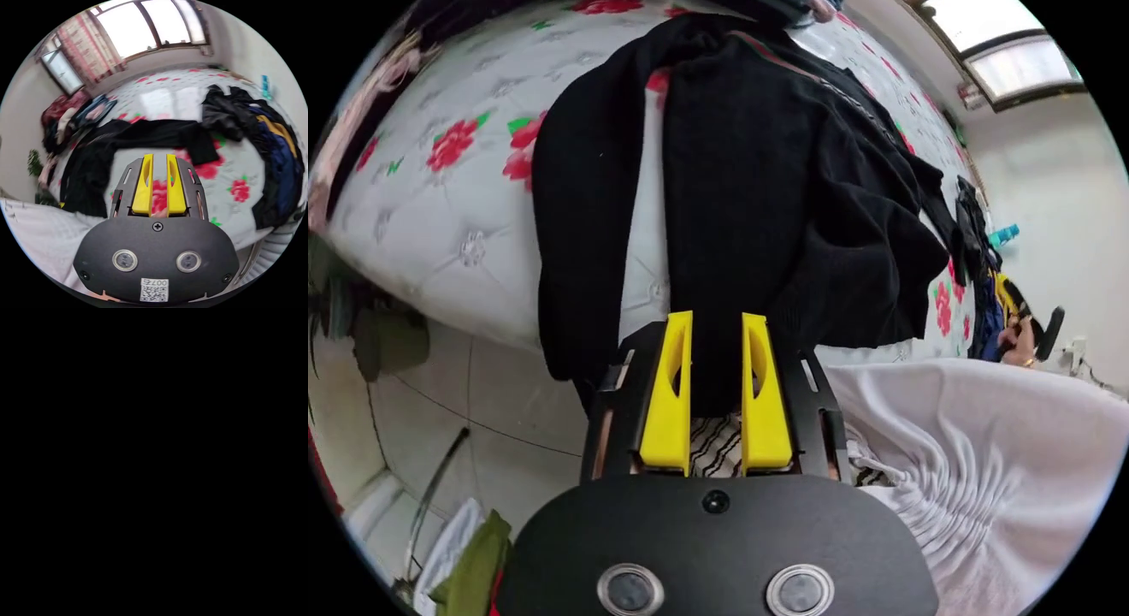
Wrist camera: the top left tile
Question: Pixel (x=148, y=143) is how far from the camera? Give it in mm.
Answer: 360 millimeters

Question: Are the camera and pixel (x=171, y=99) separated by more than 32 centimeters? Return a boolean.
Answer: True

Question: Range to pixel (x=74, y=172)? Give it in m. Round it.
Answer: 0.41 meters

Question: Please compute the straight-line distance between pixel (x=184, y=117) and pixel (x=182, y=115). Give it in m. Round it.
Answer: 0.02 meters

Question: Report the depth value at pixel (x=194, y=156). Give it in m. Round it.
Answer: 0.28 meters

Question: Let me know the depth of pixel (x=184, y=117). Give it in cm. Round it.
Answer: 38 centimeters

